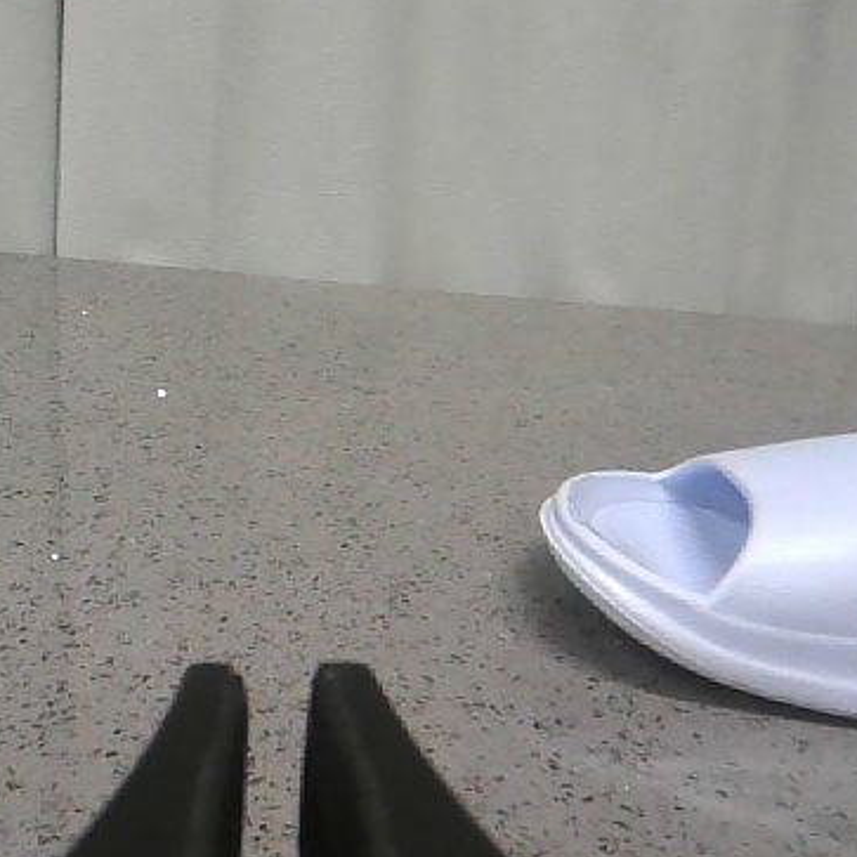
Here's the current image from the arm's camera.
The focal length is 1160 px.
Input: do i go right to grab the slipper at x=839, y=574? (yes/no)
Output: Yes
